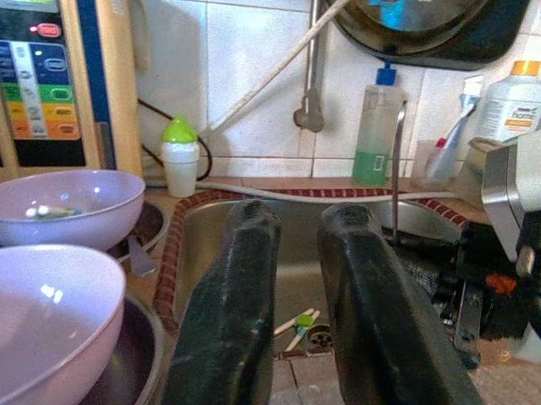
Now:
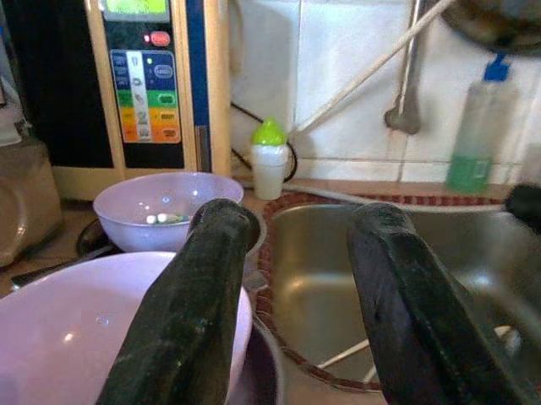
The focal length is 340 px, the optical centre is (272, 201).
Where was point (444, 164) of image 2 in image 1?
[348, 160]
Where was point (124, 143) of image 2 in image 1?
[16, 140]
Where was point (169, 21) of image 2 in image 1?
[58, 12]
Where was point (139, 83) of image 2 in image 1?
[28, 76]
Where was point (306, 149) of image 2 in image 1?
[220, 148]
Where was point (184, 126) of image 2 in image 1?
[83, 122]
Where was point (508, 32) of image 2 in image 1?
[393, 42]
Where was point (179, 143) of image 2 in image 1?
[79, 140]
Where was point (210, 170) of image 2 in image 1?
[114, 168]
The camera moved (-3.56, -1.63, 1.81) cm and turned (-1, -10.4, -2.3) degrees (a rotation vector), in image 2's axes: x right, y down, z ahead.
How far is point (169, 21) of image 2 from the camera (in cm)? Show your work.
In image 1: (58, 12)
Lens distortion: small
Without the rotation = (58, 12) rotated by (1, 10.4, 2.3) degrees = (142, 15)
Parallax in x = 142 - 169 = -27 px
Pixels from centre = 142 - 272 = -130 px
Depth = (focal length * move right - pixels from centre * move ahead) / parallax = (340 * (-3.56) - (-130) * 1.81) / (-27) = (-1210.4 - (-235.3)) / (-27) = -975.1 / (-27) = 36.1 cm
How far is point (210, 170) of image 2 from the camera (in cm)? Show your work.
In image 1: (114, 168)
Lens distortion: small
Without the rotation = (114, 168) rotated by (1, 10.4, 2.3) degrees = (185, 160)
Parallax in x = 185 - 210 = -25 px
Pixels from centre = 185 - 272 = -87 px
Depth = (focal length * move right - pixels from centre * move ahead) / parallax = (340 * (-3.56) - (-87) * 1.81) / (-25) = (-1210.4 - (-157.47)) / (-25) = -1052.93 / (-25) = 42.1 cm
